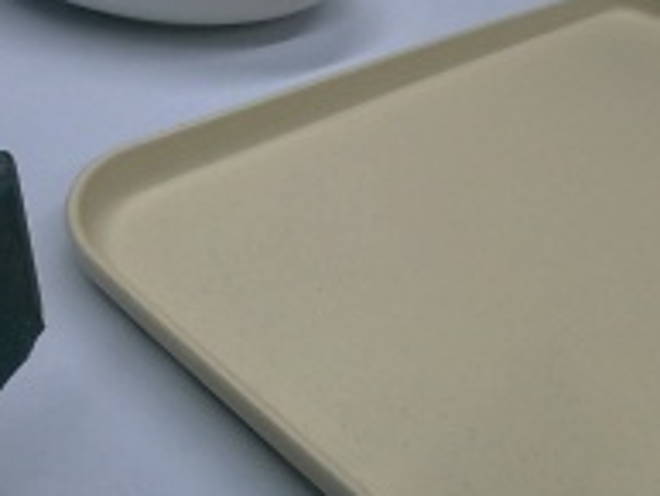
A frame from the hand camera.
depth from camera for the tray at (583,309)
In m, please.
0.198
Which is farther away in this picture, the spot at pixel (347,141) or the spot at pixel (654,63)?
spot at pixel (654,63)
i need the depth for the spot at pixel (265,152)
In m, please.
0.232
